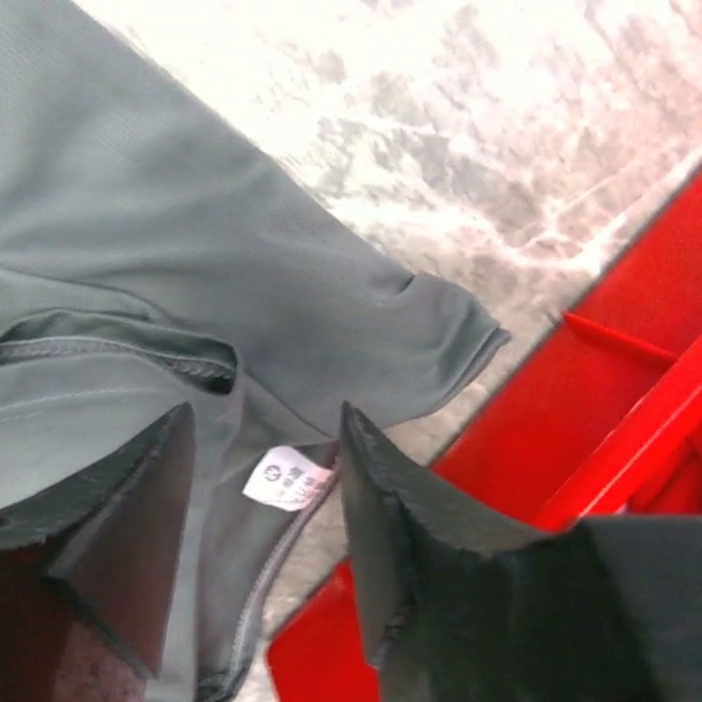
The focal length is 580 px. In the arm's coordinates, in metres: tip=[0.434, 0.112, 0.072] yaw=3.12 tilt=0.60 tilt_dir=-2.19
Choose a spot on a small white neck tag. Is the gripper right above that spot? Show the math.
Small white neck tag: at (284, 481)
Where the gripper would land: (236, 379)
Error right in the image: about 0.025 m
Error up in the image: about -0.063 m
Image right, in the arm's axes = (cos(yaw), sin(yaw)) = (cos(3.12), sin(3.12)) = (-1.000, 0.022)
Image up, in the arm's axes = (-sin(yaw), cos(yaw)) = (-0.022, -1.000)
Move = error right * image right + error up * image up = 0.025 * (-1.000, 0.022) + (-0.063) * (-0.022, -1.000) = (-0.024, 0.064) m
New position = tip + move = (0.434, 0.112) + (-0.024, 0.064) = (0.410, 0.176) m
Length of the move = sqrt((-0.024)^2 + 0.064^2) = 0.068 m
Lined up (within 0.02 m)? 0.068 >= 0.02, so no
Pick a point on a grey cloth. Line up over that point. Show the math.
Grey cloth: at (54, 255)
Where the gripper would land: (236, 379)
Error right in the image: about -0.046 m
Error up in the image: about 0.038 m
Image right, in the arm's axes = (cos(yaw), sin(yaw)) = (cos(3.12), sin(3.12)) = (-1.000, 0.022)
Image up, in the arm's axes = (-sin(yaw), cos(yaw)) = (-0.022, -1.000)
Move = error right * image right + error up * image up = -0.046 * (-1.000, 0.022) + 0.038 * (-0.022, -1.000) = (0.045, -0.039) m
New position = tip + move = (0.434, 0.112) + (0.045, -0.039) = (0.479, 0.073) m
Length of the move = sqrt(0.045^2 + (-0.039)^2) = 0.060 m
Lined up to begin with (within 0.02 m)? 0.060 >= 0.02, so no
